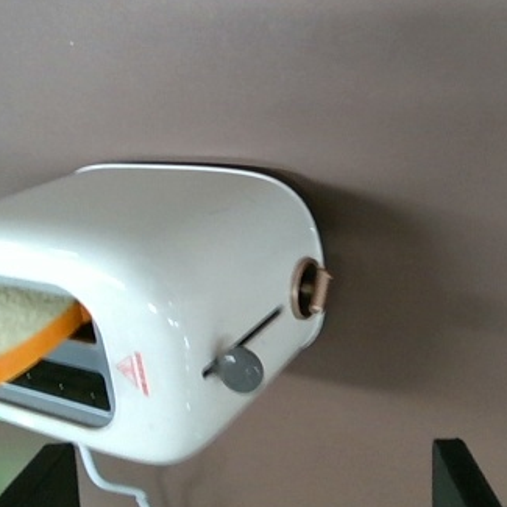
Measured at the fingertips, my distance to the toaster @ <183, 275> is 5.9 inches.
Measured at the fingertips, my distance to the grey button @ <241, 367> is 5.4 inches.
